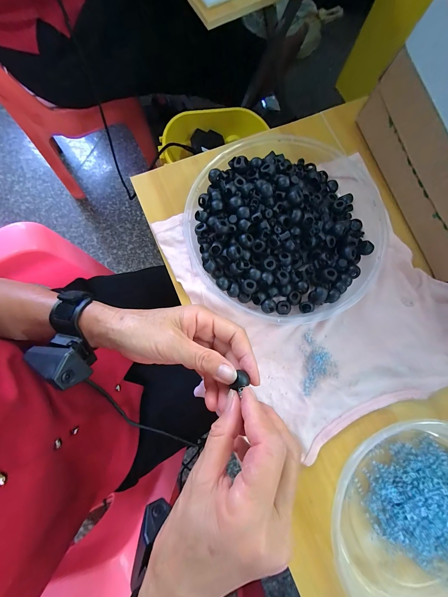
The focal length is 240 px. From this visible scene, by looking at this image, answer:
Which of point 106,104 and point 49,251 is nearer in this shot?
point 49,251

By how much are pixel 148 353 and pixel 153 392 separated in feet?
0.742

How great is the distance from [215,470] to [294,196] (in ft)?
0.887

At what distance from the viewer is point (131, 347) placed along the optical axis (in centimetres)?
21.1

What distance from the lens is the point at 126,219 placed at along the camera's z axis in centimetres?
87.4

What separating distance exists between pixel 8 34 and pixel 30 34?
37mm

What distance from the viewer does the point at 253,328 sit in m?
0.290

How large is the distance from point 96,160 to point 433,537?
1.227 meters

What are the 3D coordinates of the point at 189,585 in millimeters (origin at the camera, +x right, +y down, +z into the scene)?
(-19, 154, 129)

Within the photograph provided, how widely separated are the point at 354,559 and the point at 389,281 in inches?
11.92

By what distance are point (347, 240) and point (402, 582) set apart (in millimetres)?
370

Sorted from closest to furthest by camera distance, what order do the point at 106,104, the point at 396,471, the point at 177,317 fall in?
1. the point at 177,317
2. the point at 396,471
3. the point at 106,104

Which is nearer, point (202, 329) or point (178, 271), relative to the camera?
point (202, 329)

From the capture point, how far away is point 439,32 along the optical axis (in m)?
0.247

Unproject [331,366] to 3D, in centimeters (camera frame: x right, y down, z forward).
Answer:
(12.8, 8.0, 28.4)

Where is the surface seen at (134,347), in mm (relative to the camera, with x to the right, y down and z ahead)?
(-79, 43, 210)

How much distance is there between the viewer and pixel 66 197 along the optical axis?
2.838 ft

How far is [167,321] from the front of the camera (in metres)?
0.212

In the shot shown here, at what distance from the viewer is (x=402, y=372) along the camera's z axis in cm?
28.5

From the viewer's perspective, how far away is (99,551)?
0.294 metres

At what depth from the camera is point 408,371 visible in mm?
285

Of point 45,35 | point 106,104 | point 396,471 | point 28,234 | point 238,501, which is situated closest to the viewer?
point 238,501

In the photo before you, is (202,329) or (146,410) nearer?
(202,329)
